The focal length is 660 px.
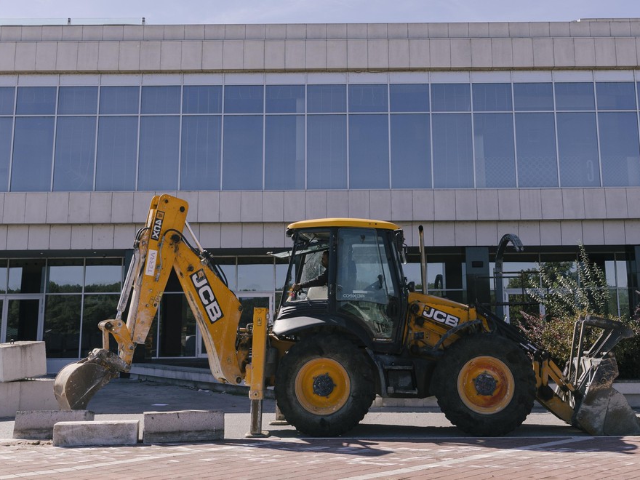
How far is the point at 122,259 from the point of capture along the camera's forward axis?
22618mm

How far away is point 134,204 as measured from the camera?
20.0 m

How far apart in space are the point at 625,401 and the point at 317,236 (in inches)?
184

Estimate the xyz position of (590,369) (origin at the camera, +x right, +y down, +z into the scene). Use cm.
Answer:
(362, 172, 879)

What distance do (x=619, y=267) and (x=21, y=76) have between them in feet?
67.6

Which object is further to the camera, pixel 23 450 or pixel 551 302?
pixel 551 302

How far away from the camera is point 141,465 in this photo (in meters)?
6.46

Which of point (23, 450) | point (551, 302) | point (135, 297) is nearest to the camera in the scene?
point (23, 450)

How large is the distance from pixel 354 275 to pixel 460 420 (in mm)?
2329

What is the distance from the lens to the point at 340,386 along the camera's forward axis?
28.0 ft

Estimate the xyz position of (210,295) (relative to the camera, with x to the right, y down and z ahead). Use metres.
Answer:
(-1.52, 0.77, 9.14)

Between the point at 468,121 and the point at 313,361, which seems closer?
the point at 313,361

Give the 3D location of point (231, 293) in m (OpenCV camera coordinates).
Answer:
(-1.25, 0.76, 9.27)

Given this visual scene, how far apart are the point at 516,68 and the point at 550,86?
121cm

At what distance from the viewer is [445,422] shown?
34.7 ft

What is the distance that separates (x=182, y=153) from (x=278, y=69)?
4019 mm

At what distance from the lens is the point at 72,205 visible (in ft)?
65.9

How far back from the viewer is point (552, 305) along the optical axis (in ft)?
47.1

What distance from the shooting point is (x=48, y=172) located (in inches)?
804

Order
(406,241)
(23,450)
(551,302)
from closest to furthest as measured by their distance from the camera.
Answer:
(23,450) → (551,302) → (406,241)

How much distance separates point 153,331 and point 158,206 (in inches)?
554

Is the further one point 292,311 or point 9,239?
point 9,239

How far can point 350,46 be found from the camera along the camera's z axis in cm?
2077
